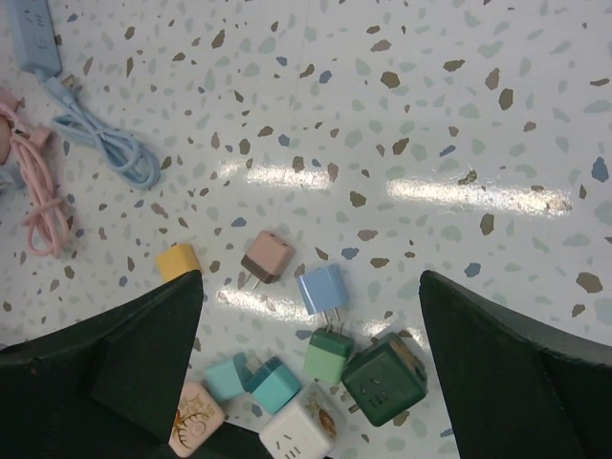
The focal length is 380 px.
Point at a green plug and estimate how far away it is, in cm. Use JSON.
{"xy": [328, 353], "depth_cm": 37.5}
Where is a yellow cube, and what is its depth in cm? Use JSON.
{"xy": [179, 260], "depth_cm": 43.2}
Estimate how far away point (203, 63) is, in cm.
45.9
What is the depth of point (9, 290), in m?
0.560
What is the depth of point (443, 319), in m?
0.122
